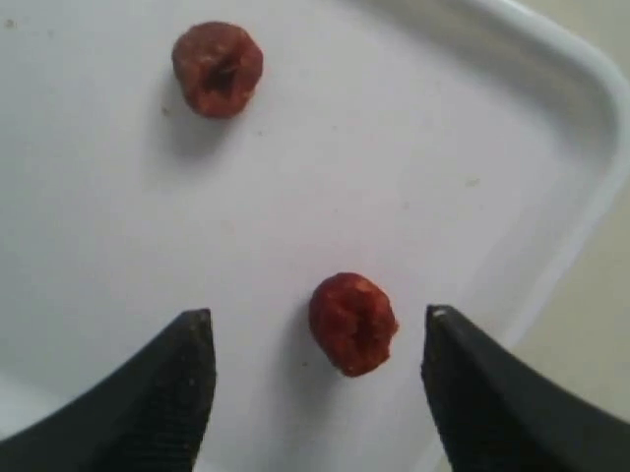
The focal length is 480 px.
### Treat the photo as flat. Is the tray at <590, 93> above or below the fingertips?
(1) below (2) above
2

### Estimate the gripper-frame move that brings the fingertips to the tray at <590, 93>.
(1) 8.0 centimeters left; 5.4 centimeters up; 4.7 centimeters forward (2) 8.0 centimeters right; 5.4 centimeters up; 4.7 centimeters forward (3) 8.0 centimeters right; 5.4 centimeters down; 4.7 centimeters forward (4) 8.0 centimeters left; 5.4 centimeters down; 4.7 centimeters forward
2

